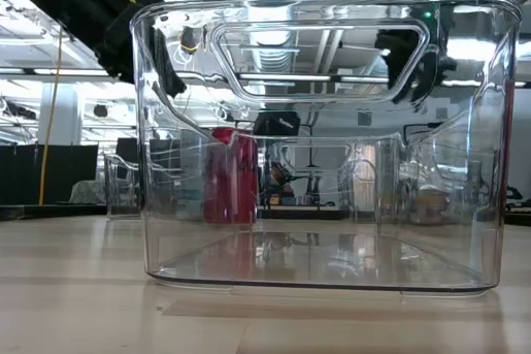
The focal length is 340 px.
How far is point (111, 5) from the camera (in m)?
0.385
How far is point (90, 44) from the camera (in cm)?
39.4
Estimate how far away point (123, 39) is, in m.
0.335
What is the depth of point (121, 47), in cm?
33.5
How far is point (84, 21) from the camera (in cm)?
37.6
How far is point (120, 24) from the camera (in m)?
0.333
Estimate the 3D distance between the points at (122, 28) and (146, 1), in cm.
9.3
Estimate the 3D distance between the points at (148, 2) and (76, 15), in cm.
8.1
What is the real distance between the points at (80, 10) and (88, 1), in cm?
1.3
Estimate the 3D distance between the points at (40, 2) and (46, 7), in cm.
0.7
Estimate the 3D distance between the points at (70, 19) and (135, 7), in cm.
9.3
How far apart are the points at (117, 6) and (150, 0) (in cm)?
4.0
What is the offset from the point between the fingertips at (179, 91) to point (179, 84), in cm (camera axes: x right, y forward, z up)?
0.9, -3.0, 0.2
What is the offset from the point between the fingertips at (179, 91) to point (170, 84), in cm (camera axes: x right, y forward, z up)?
0.0, -3.7, 0.0
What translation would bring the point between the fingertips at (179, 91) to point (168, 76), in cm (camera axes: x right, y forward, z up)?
-0.1, -4.1, 0.8
